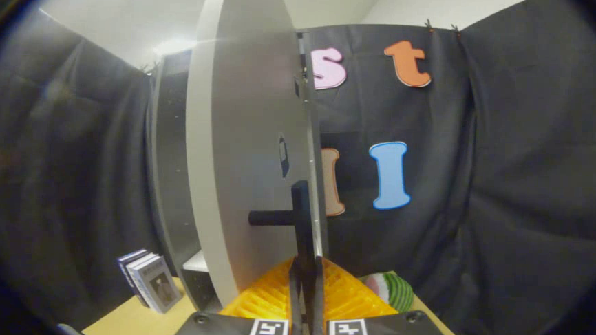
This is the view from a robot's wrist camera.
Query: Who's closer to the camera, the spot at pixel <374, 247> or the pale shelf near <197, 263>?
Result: pale shelf near <197, 263>
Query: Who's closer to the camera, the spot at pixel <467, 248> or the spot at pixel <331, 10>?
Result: spot at pixel <467, 248>
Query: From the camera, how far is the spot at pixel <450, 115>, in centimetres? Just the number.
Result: 71.5
